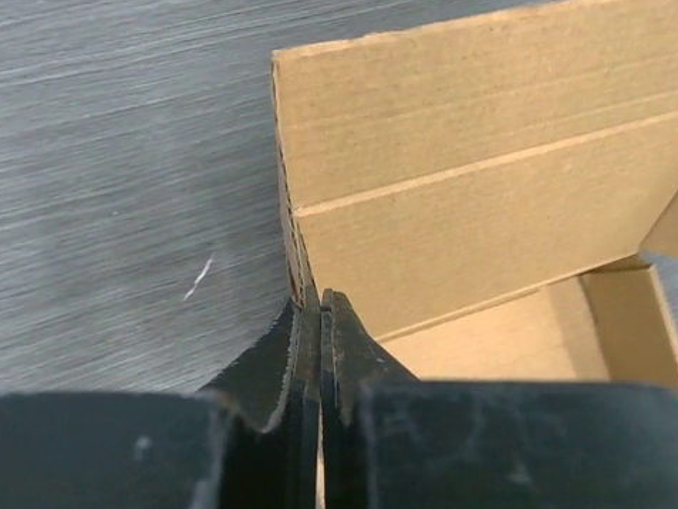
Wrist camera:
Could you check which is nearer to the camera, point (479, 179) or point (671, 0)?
Should be point (671, 0).
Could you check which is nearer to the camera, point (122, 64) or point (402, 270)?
Should be point (402, 270).
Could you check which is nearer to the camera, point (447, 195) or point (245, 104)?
Should be point (447, 195).
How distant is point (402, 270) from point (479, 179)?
That's roughly 4.5 centimetres.
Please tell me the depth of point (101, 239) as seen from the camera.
Close to 25.9 centimetres.
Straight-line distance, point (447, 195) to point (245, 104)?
About 14.8 centimetres, straight-line.
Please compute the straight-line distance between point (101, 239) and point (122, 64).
They're about 8.8 centimetres apart.
